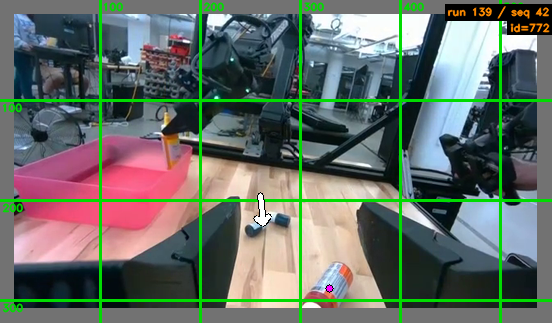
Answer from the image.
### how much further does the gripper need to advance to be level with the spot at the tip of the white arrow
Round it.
11 inches

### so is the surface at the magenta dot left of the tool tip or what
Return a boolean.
false

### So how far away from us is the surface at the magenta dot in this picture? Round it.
11 inches

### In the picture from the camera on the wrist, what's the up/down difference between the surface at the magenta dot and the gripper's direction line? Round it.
7 inches down

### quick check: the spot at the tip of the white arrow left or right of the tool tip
left

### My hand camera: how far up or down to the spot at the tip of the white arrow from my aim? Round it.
7 inches down

